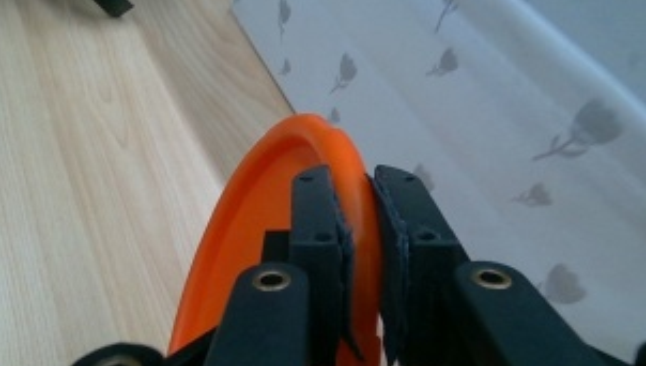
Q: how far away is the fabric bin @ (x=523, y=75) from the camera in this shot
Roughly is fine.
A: I'd estimate 21 cm.
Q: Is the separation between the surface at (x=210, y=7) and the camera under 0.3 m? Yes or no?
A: no
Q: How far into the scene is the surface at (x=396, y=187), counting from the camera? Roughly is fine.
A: 10 cm from the camera.
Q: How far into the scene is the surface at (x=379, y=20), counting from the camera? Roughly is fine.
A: It's 28 cm away.
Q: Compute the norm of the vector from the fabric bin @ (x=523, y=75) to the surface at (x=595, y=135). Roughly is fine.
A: Around 4 cm.
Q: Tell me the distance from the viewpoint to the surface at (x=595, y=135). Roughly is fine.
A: The camera is 19 cm from the surface at (x=595, y=135).
